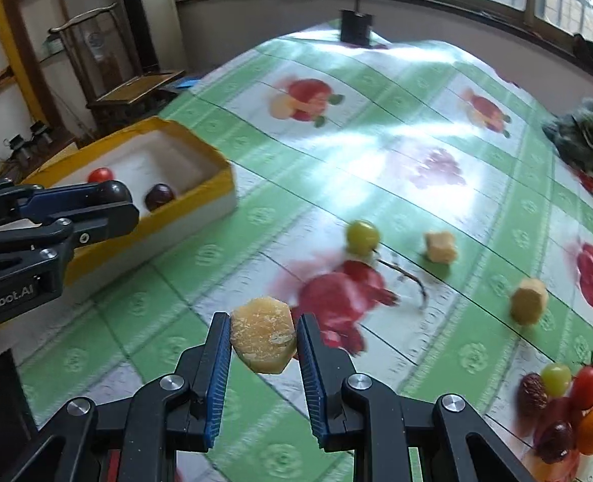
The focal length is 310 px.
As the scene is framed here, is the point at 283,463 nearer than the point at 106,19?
Yes

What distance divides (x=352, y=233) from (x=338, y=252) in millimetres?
19

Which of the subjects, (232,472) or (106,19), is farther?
(106,19)

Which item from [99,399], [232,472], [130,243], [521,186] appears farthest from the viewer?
[521,186]

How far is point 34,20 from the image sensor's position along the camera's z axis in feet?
3.19

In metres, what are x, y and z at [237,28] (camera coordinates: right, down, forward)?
(-0.298, -1.225, 1.461)

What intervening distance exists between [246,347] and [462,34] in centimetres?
134.7

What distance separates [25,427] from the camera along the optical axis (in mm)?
126

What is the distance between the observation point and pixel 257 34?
4.717 feet

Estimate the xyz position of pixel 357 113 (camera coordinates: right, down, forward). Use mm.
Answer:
(81, -160, 366)

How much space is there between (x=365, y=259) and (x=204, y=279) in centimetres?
12.2

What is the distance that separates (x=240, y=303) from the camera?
20.9 cm

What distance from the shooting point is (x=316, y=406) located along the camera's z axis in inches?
3.06

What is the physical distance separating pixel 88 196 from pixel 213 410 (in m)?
0.14

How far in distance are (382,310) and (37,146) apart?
2.00 m

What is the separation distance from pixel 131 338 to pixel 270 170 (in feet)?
0.67

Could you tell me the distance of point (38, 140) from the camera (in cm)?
128.2

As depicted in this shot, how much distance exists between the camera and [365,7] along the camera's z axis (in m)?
1.05

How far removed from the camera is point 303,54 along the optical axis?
0.41 m

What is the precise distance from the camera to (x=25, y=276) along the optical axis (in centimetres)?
7.6

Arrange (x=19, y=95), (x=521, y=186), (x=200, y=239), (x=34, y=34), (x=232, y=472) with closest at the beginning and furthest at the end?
(x=232, y=472) → (x=200, y=239) → (x=521, y=186) → (x=34, y=34) → (x=19, y=95)

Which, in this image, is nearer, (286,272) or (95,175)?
(286,272)

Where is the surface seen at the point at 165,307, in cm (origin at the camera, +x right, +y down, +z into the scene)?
(-9.3, 4.8, 20.7)
